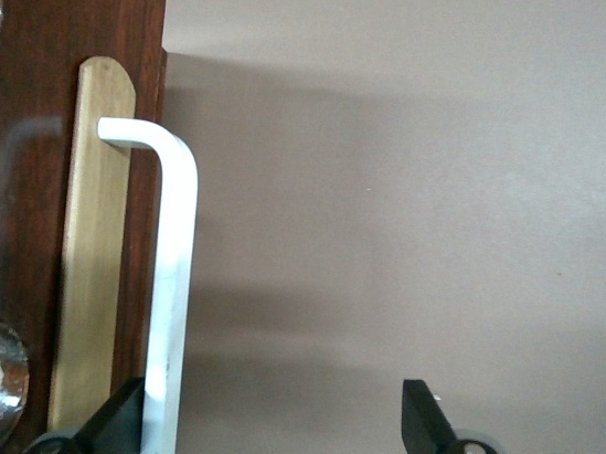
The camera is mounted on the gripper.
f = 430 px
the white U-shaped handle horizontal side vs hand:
Left.
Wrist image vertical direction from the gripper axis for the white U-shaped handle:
Up.
